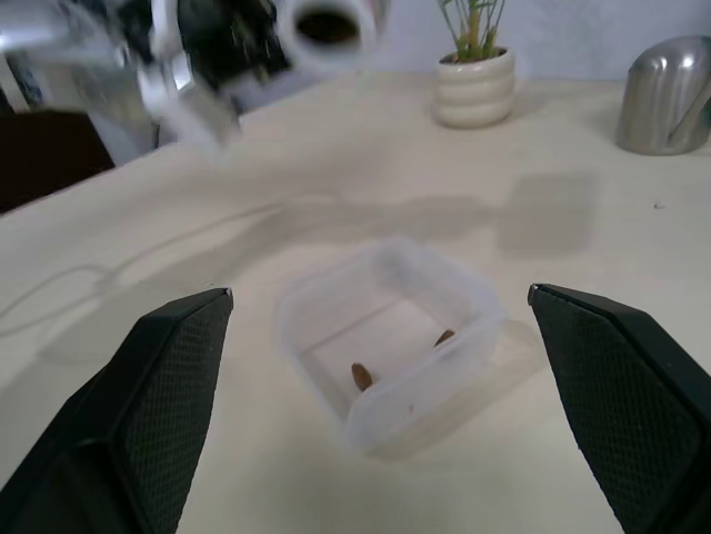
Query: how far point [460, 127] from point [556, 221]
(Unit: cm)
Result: Approx. 24.3 centimetres
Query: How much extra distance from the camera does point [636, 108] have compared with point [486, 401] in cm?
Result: Approx. 17.2 centimetres
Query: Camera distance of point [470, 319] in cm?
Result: Approx. 27.3 centimetres
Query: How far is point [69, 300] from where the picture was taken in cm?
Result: Approx. 38.8 centimetres
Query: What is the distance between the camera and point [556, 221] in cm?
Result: Approx. 34.5 centimetres
